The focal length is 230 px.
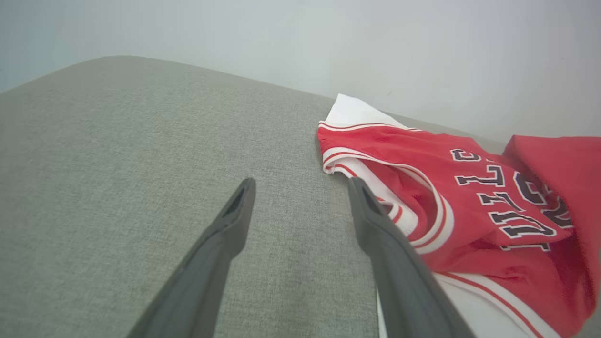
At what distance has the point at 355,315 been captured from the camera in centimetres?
14.4

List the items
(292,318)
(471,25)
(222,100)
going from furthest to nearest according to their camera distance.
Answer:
1. (471,25)
2. (222,100)
3. (292,318)

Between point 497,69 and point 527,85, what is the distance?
0.108 m

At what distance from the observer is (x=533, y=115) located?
625 mm

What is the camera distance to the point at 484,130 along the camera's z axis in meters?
0.654

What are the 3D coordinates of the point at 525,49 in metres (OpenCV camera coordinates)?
(0.553, -0.294, 0.536)

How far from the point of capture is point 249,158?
22.6cm

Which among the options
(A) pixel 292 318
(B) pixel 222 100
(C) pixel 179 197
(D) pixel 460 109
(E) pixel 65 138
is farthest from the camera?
(D) pixel 460 109

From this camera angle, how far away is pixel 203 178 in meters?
0.196

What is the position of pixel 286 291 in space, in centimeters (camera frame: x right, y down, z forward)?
(-0.9, 8.1, 14.6)

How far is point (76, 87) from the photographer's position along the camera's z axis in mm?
272

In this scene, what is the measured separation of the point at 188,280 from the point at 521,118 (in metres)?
0.896

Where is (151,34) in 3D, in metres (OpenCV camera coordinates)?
(-0.346, -0.314, 0.526)

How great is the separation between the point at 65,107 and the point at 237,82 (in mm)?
224

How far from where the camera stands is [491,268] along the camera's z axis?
0.169 meters

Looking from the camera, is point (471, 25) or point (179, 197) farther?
point (471, 25)

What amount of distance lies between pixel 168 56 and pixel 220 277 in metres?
0.643

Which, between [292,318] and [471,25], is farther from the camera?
[471,25]

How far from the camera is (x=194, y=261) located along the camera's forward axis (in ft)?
0.215

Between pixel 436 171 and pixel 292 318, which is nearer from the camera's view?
pixel 292 318

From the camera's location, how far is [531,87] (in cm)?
58.4

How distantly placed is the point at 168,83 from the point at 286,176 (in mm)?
239

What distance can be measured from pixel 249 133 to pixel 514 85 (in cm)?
72.5
